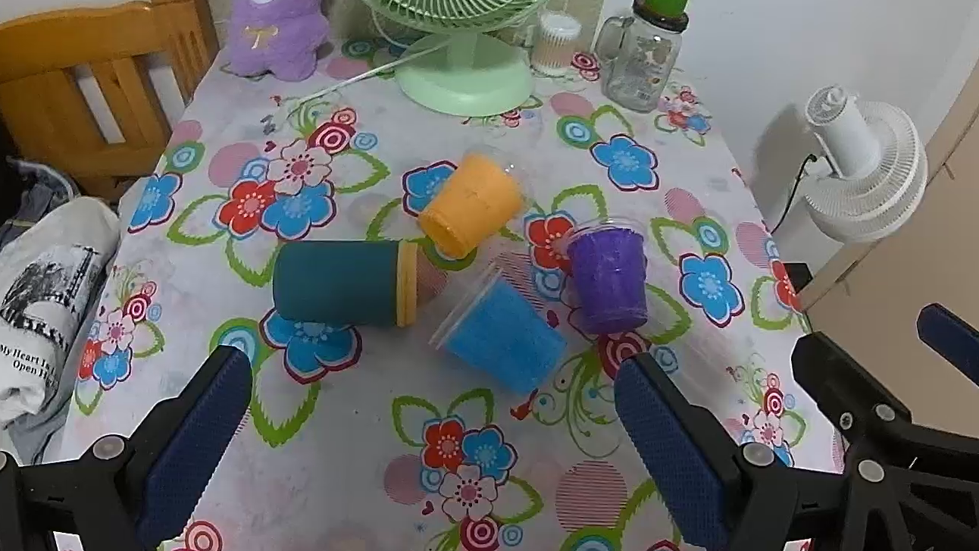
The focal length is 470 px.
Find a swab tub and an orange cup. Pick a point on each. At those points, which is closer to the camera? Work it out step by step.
Swab tub: pixel (557, 42), depth ≈ 55.7 cm
Orange cup: pixel (472, 205), depth ≈ 38.1 cm
Depths: 38.1 < 55.7
Closer to the camera: orange cup
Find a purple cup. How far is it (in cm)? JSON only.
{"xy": [608, 277], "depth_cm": 34.1}
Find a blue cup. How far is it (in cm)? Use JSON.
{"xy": [500, 343], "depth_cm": 30.5}
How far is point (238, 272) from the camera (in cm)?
39.3
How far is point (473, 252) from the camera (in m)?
0.418
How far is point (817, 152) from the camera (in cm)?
60.4
